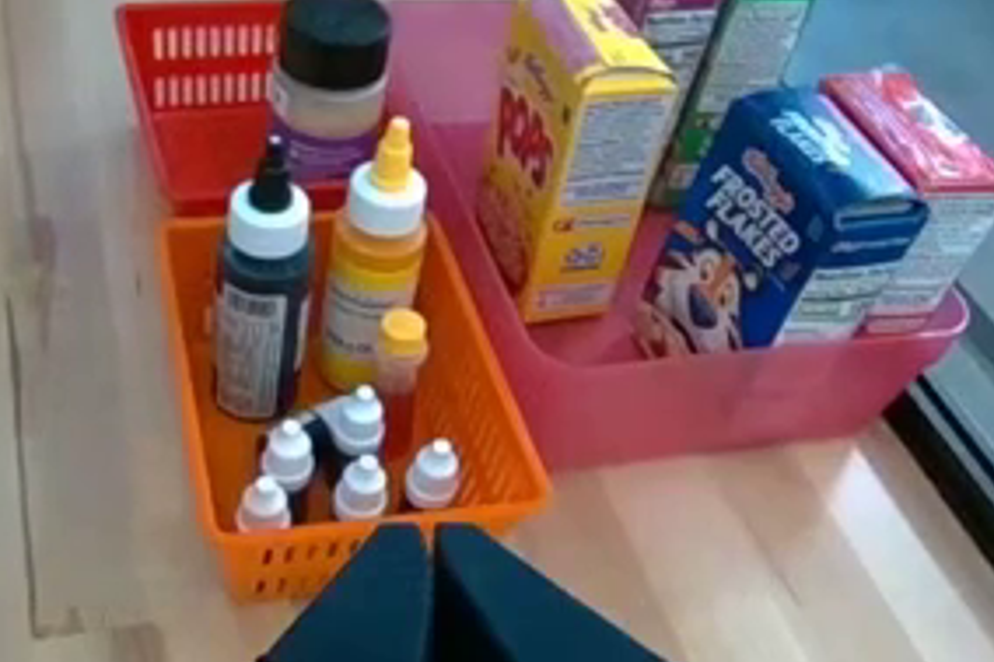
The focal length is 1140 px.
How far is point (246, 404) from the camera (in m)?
0.43
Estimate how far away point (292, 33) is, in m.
0.44
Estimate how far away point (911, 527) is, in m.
0.45
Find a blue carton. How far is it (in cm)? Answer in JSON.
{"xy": [796, 225], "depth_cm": 39.4}
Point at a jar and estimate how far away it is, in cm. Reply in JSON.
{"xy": [330, 64], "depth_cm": 43.9}
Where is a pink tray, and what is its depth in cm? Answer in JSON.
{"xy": [617, 408], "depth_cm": 42.2}
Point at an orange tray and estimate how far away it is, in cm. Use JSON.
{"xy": [274, 565], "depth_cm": 37.1}
